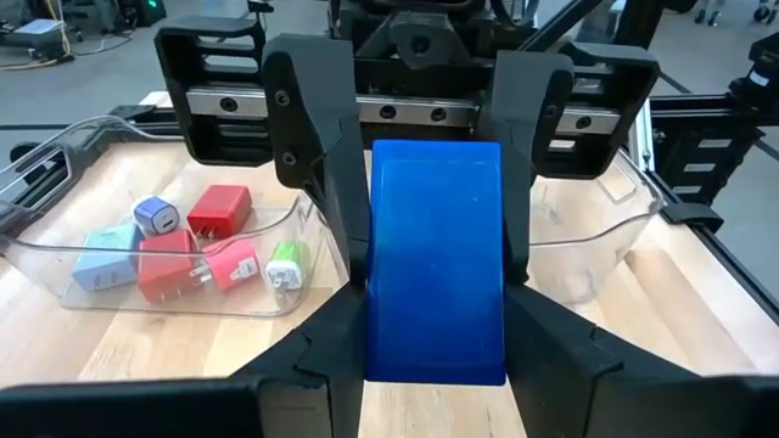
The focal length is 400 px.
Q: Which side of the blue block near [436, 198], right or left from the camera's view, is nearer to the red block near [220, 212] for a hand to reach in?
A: left
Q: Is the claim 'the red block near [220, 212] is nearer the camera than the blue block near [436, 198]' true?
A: no
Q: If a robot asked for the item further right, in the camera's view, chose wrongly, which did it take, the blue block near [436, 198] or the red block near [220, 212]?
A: the red block
